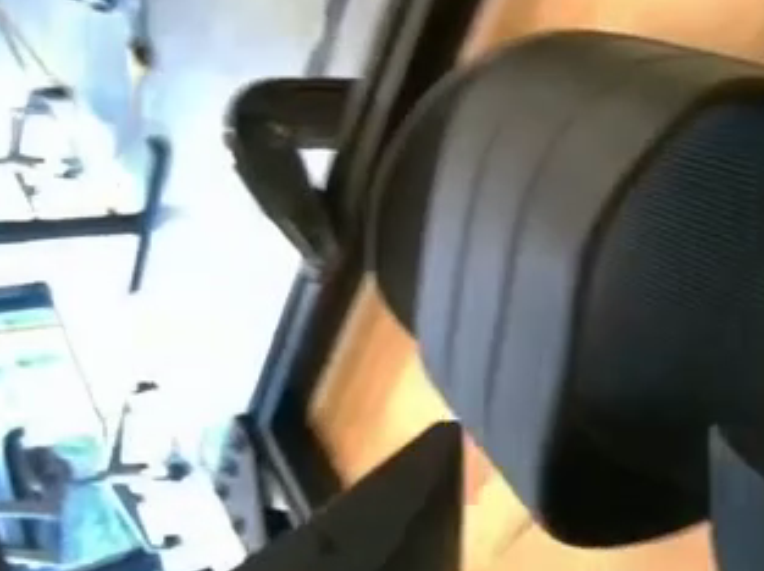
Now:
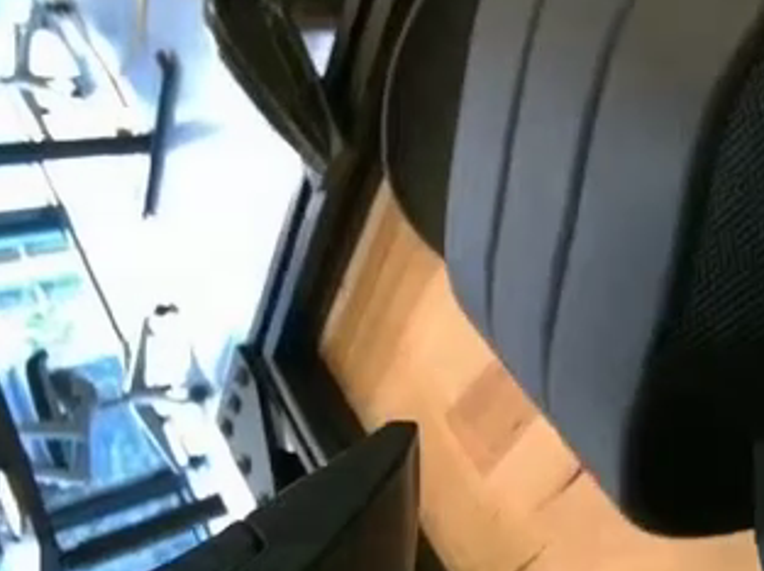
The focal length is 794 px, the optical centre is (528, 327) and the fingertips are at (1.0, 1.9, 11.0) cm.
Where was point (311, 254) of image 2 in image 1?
[305, 335]
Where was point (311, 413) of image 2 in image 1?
[300, 475]
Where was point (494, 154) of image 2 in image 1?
[451, 262]
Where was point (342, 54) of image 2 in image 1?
[338, 169]
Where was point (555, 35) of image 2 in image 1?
[491, 188]
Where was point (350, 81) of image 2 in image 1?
[343, 192]
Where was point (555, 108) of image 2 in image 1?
[491, 237]
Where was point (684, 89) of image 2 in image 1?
[569, 230]
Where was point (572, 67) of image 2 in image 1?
[501, 212]
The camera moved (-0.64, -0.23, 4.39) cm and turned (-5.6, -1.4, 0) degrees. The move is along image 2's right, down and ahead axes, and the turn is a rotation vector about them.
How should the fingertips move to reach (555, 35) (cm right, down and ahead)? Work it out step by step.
Match in image 1: (491, 188)
Lens distortion: small
Corrected for the turn = (491, 188) rotated by (5.6, 1.4, 0) degrees = (510, 107)
Parallax in y = 107 - 35 = 72 px
Pixels from centre = 107 - 327 = -220 px
Depth = (focal length * move down - pixels from centre * move ahead) / parallax = (794 * (-0.23) - (-220) * 4.39) / 72 = (-182.62 - (-965.8)) / 72 = 783.18 / 72 = 10.9 cm
Right of the camera = (x - centre x) * depth / focal length = (555 - 528) * 10.9 / 794 = 0.4 cm
Down from the camera = (y - centre y) * depth / focal length = (35 - 327) * 10.9 / 794 = -4.0 cm
From the fingertips = (right, down, depth) - fingertips = (0.4, -4.0, 10.9) - (1.0, 1.9, 11.0) = (-0.6, -5.9, -0.1) cm
Would the fingertips close on that exact spot? no
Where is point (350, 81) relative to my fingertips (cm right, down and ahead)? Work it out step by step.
Match in image 1: (343, 192)
Lens distortion: small
Corrected for the turn = (343, 192) rotated by (5.6, 1.4, 0) degrees = (360, 112)
Parallax in y = 112 - 81 = 31 px
Pixels from centre = 112 - 327 = -215 px
Depth = (focal length * move down - pixels from centre * move ahead) / parallax = (794 * (-0.23) - (-215) * 4.39) / 31 = (-182.62 - (-943.85)) / 31 = 761.23 / 31 = 24.6 cm
Right of the camera = (x - centre x) * depth / focal length = (350 - 528) * 24.6 / 794 = -5.5 cm
Down from the camera = (y - centre y) * depth / focal length = (81 - 327) * 24.6 / 794 = -7.6 cm
From the fingertips = (right, down, depth) - fingertips = (-5.5, -7.6, 24.6) - (1.0, 1.9, 11.0) = (-6.5, -9.5, 13.6) cm
Would the fingertips close on that exact spot? no
